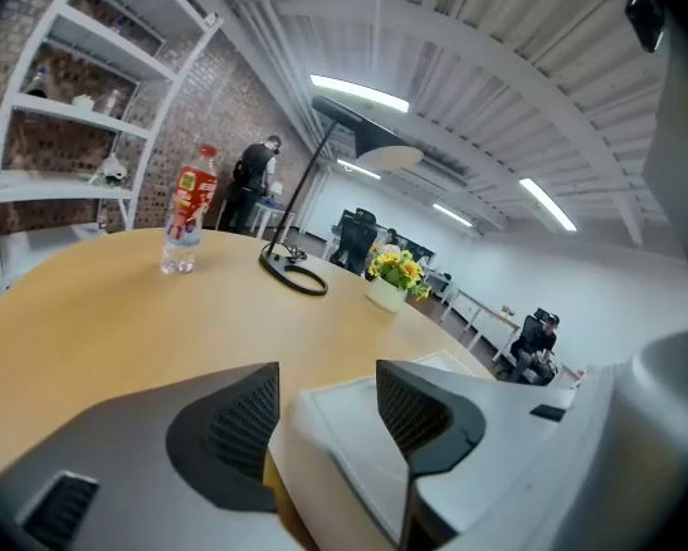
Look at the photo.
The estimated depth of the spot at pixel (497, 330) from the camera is 3.13 metres.
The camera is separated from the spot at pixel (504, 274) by 3.65 metres.
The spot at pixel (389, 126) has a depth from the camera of 2.72 metres.
